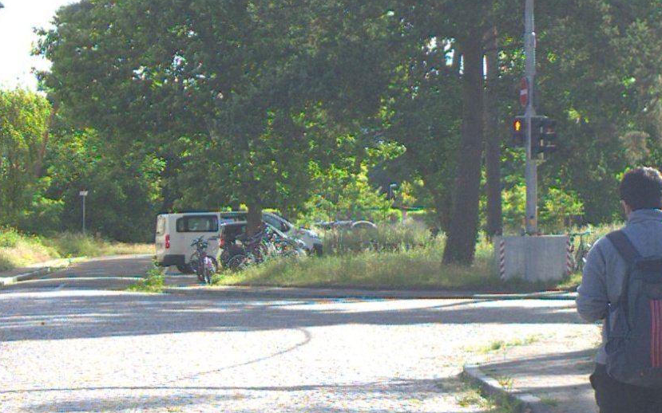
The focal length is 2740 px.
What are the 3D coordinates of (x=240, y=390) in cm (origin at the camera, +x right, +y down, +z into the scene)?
(-80, 162, 2424)

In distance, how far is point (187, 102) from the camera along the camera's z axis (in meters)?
74.3

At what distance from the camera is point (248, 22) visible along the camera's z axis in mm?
74370

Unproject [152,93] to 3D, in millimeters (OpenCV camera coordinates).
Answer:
(-4872, -3069, 74663)

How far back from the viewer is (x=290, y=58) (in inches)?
2850

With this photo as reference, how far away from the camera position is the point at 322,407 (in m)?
22.1

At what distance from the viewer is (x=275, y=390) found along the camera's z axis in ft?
79.3

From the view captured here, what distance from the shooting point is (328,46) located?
60546mm

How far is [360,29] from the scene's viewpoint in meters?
60.7

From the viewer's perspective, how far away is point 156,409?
21500 mm

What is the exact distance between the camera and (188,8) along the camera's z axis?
72969mm
